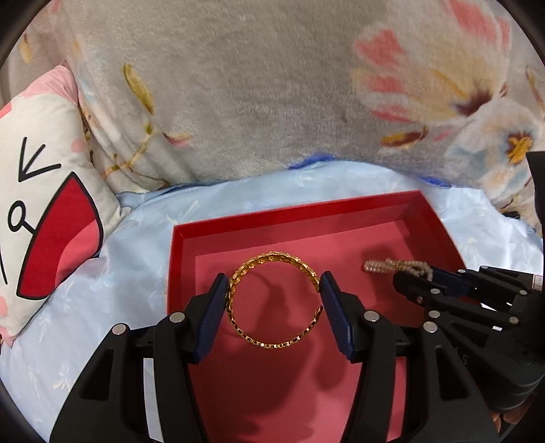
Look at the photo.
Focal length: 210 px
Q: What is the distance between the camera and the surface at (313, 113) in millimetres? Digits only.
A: 185
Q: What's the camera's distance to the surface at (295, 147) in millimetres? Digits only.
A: 227
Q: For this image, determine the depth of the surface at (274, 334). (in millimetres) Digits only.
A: 150
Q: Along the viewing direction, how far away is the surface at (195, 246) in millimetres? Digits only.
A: 181
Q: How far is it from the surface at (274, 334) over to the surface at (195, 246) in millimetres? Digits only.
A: 103
